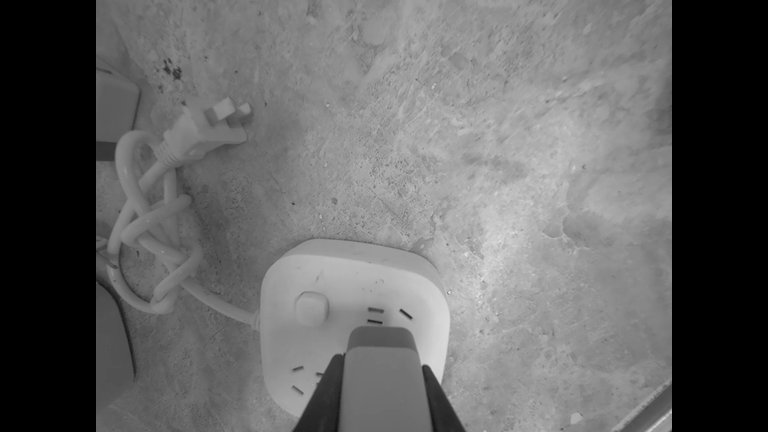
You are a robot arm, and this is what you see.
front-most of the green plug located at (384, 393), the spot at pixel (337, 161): green plug located at (384, 393)
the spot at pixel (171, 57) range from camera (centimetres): 13.1
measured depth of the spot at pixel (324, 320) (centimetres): 11.7
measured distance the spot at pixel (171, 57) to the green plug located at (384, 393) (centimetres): 18.3
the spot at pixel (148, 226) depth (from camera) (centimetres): 11.9
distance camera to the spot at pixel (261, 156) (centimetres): 13.7
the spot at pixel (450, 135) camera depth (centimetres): 12.5
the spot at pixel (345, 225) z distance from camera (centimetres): 13.9
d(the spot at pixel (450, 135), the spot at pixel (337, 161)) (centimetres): 6.1
